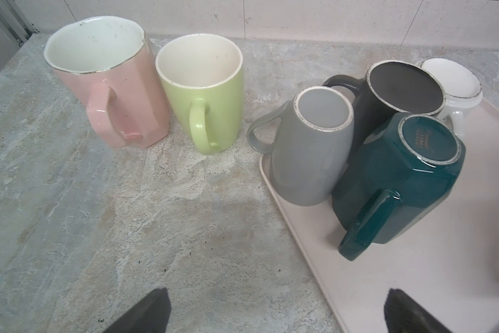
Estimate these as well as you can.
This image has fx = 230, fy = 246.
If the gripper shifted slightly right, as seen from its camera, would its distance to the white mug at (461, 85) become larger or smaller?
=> smaller
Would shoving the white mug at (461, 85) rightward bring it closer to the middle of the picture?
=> no
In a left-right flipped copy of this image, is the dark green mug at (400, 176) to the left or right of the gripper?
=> left
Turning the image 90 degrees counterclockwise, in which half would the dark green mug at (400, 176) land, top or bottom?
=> top
